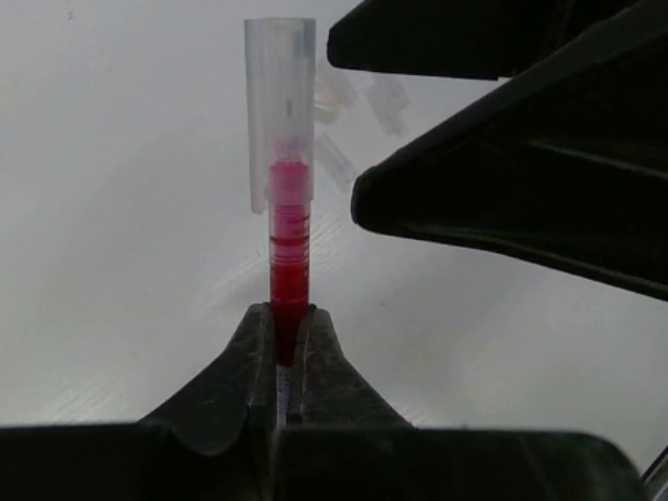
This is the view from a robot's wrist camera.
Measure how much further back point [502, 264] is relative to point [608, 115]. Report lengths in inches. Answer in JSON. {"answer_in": 12.8}
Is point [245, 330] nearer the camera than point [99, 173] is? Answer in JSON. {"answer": true}
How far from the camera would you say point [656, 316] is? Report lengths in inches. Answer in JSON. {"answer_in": 17.7}
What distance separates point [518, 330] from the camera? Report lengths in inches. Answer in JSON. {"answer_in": 16.4}
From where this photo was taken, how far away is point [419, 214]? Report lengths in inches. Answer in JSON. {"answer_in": 4.6}
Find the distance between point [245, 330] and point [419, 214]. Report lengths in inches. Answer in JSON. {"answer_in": 1.7}
